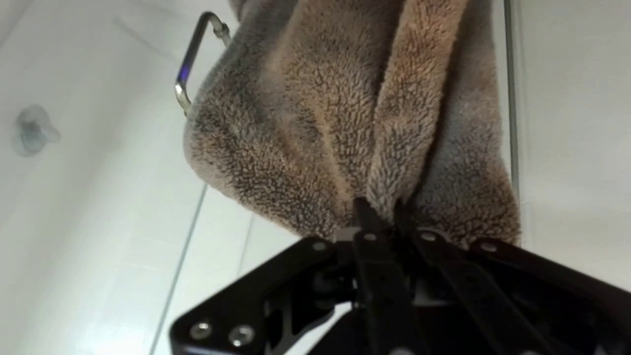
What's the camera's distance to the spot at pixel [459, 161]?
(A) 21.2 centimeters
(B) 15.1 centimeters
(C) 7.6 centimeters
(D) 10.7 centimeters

B

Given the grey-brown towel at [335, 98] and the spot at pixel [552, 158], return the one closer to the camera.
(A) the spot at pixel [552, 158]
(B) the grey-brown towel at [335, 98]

B

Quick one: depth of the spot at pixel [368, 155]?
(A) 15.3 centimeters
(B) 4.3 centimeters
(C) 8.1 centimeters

A

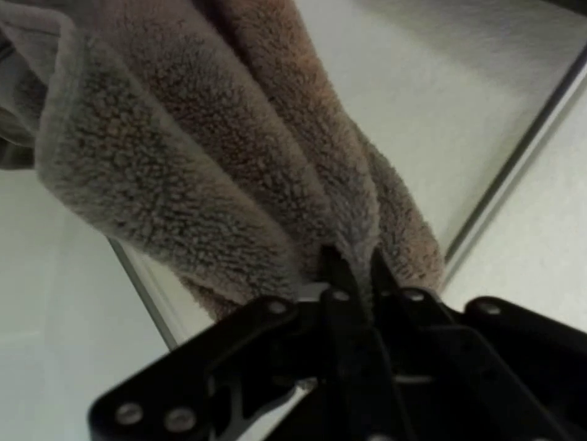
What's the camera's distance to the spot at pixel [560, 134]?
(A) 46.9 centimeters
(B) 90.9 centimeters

A

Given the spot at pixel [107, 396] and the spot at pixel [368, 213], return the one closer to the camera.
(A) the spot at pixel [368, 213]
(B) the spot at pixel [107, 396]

B

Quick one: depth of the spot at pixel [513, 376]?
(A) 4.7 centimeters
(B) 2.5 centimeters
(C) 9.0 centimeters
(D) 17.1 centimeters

C

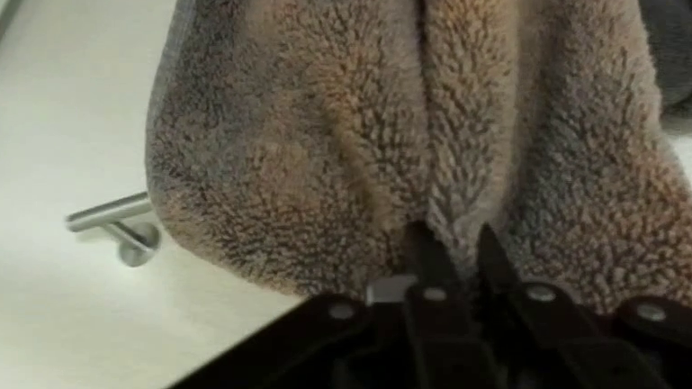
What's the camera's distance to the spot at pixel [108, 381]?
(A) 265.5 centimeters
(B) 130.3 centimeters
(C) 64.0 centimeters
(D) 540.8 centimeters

C

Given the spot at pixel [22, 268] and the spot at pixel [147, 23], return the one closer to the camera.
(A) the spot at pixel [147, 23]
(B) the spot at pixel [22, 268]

B

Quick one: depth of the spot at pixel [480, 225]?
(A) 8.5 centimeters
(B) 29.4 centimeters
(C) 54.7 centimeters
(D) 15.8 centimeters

D

